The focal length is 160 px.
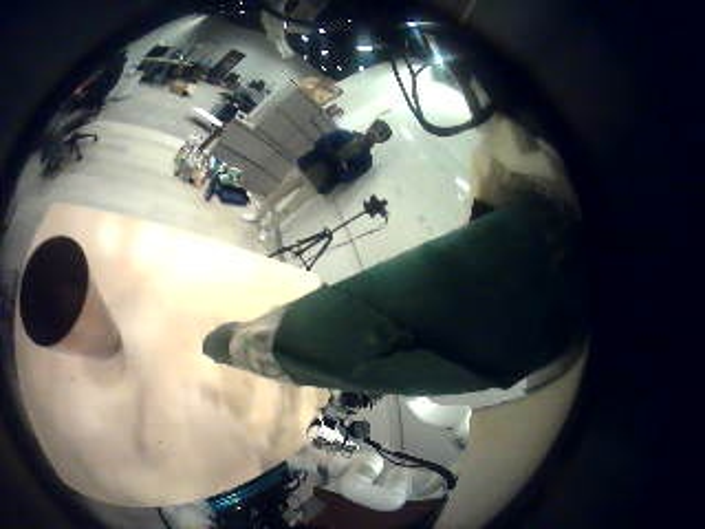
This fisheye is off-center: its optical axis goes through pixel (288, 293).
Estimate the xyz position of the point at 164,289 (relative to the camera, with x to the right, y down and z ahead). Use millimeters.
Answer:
(-292, -8, 327)

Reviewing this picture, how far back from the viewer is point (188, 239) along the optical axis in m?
0.421

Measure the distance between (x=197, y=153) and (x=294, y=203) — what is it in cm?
121.7

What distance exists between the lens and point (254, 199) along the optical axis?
2.084 metres

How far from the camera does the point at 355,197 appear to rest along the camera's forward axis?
1351mm

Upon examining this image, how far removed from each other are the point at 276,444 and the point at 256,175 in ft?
8.024

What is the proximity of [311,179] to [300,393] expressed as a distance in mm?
1713

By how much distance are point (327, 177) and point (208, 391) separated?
1.808 metres

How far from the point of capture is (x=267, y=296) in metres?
0.578

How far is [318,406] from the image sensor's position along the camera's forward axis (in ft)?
1.769

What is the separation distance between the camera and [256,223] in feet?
6.472

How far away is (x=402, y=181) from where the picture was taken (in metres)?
1.043

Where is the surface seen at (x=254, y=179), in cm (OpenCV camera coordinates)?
(-45.9, -148.2, 185.8)

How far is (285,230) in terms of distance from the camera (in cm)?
200.0

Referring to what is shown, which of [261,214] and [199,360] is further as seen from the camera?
[261,214]

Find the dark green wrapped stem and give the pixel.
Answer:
(419, 320)

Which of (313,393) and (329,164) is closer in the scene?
(313,393)
